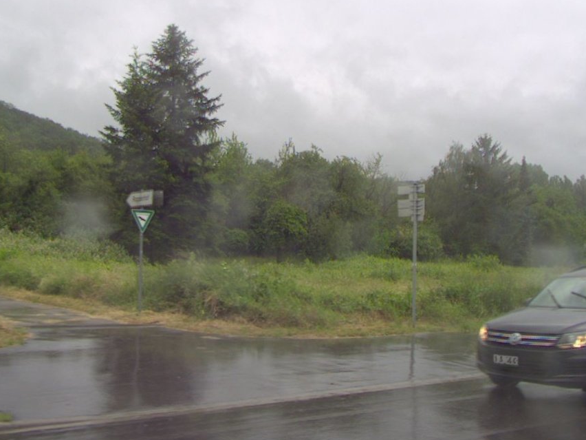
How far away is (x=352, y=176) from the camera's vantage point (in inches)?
2690

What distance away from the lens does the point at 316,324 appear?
15.6 metres

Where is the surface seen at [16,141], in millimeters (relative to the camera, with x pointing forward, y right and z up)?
(50520, -21372, 5866)

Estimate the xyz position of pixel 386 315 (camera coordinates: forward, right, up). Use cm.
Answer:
(1837, 245, -247)

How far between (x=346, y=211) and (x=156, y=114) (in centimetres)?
2756

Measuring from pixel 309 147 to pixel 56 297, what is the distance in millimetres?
52268

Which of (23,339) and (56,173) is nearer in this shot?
(23,339)

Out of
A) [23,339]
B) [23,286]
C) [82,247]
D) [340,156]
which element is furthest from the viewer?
[340,156]

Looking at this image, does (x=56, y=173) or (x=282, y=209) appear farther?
(x=282, y=209)

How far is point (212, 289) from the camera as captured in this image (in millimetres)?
16082

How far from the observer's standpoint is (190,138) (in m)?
50.9

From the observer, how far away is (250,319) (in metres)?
15.9

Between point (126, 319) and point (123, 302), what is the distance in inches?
124

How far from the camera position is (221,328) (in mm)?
13935

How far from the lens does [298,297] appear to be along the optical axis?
18.3 m

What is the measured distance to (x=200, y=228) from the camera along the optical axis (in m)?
46.9

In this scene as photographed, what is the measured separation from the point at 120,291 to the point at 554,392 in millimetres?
12543

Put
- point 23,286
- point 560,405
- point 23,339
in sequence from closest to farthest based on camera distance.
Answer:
point 560,405 → point 23,339 → point 23,286

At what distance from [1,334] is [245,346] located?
594cm

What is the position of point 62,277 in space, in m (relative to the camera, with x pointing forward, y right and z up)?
(21.60, -7.61, -1.80)

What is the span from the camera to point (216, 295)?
1583 cm

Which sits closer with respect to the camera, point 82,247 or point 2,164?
point 82,247

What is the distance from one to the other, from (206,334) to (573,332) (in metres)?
6.83
